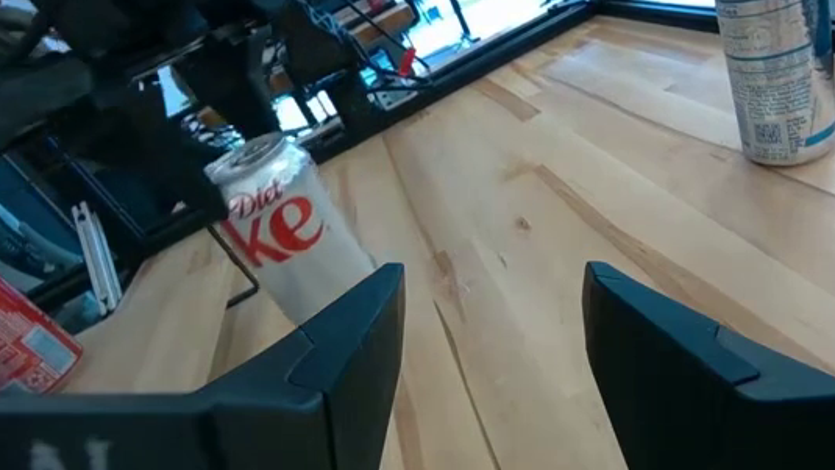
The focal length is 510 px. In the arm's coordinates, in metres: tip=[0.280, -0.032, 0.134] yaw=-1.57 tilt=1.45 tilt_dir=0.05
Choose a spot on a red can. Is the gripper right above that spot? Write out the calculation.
Red can: pixel (17, 352)
Going straight down, the gripper lands: below the image
Offset right in the image ≈ -0.380 m
Offset up in the image ≈ 0.183 m
Image right, in the arm's axes = (cos(yaw), sin(yaw)) = (cos(-1.57), sin(-1.57)) = (0.001, -1.000)
Image up, in the arm's axes = (-sin(yaw), cos(yaw)) = (1.000, 0.001)
Move = offset right × image right + offset up × image up = -0.380 × (0.001, -1.000) + 0.183 × (1.000, 0.001) = (0.183, 0.380) m
Target = tip + move = (0.280, -0.032) + (0.183, 0.380) = (0.463, 0.348) m
Length of the move = √(0.183² + 0.380²) = 0.422 m
Lined up (within 0.02 m)? 0.422 ≥ 0.02, so no
